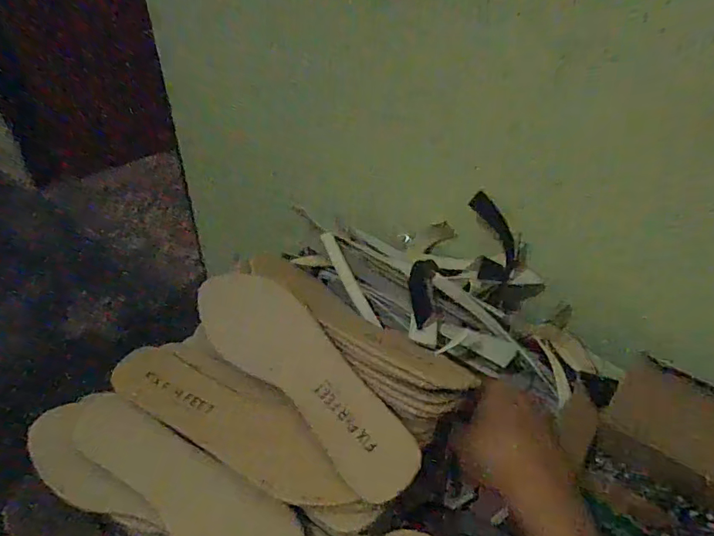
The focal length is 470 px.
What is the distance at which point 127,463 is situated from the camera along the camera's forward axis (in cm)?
30.8

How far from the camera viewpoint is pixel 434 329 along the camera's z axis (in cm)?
42.5

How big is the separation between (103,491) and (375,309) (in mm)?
265

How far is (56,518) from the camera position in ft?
0.737

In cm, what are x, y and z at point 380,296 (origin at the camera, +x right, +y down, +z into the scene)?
(2.3, 2.8, 45.5)

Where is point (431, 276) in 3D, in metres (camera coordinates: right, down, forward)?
(0.070, 0.009, 0.452)

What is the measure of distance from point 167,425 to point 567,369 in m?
0.341

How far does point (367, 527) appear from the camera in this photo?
0.298 meters

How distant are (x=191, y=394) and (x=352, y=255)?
8.24 inches

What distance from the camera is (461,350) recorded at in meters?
0.432

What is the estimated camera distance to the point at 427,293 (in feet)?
1.437

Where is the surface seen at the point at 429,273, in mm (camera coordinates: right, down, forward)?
(68, 6, 451)

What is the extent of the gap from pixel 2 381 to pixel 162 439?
0.594 feet

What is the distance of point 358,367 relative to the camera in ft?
1.141

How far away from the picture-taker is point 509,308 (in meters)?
0.460

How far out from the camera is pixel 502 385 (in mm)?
425

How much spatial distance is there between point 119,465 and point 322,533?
14.4cm
